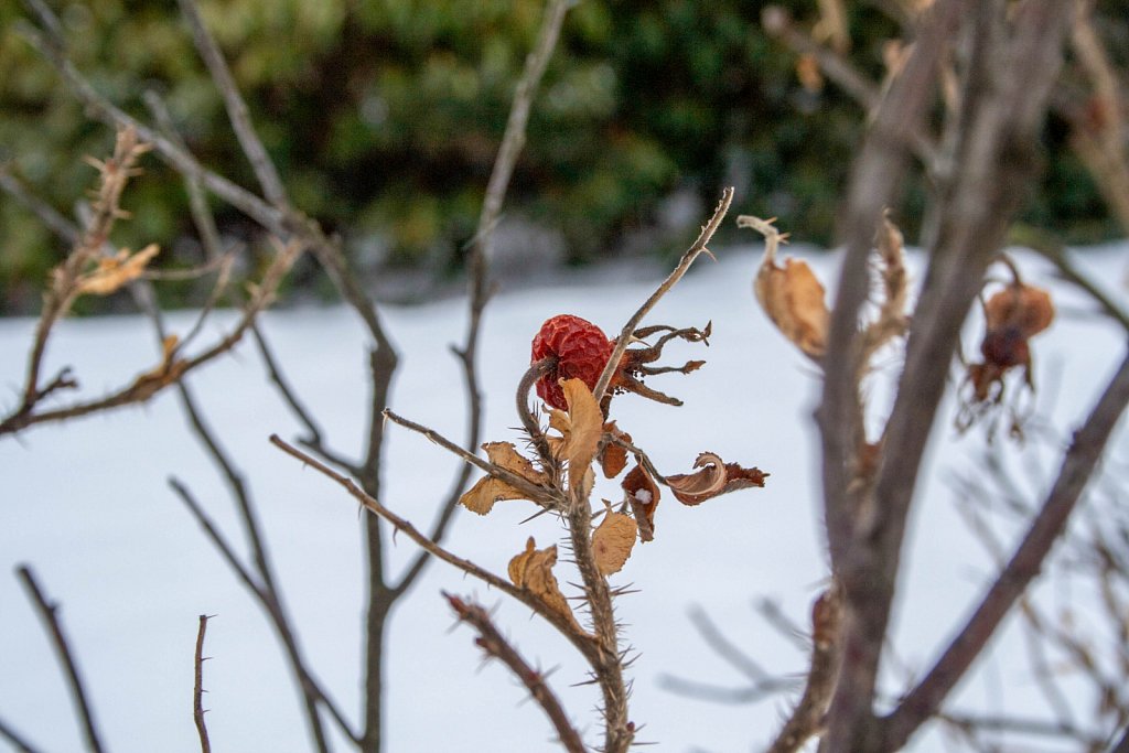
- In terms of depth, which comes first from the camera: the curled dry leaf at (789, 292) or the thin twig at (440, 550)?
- the thin twig
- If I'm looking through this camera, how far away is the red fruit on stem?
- 326mm
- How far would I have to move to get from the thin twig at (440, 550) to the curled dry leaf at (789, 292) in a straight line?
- 116mm
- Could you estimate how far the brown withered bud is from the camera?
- 409mm
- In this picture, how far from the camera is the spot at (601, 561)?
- 317mm
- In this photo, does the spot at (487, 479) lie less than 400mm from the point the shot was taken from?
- yep
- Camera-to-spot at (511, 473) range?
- 308mm
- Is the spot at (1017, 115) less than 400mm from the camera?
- yep
